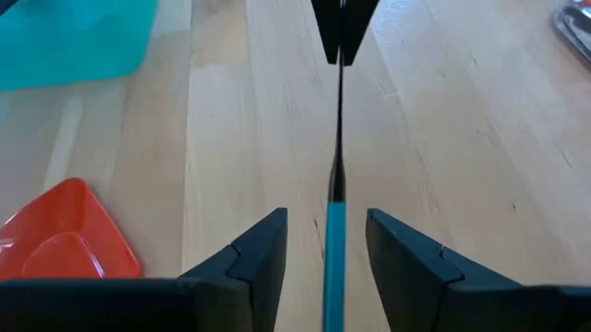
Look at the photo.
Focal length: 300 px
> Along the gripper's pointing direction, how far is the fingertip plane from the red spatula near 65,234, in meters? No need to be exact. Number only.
0.04
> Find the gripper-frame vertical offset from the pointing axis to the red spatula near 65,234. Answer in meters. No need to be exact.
down 0.03
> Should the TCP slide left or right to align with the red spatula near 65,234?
left
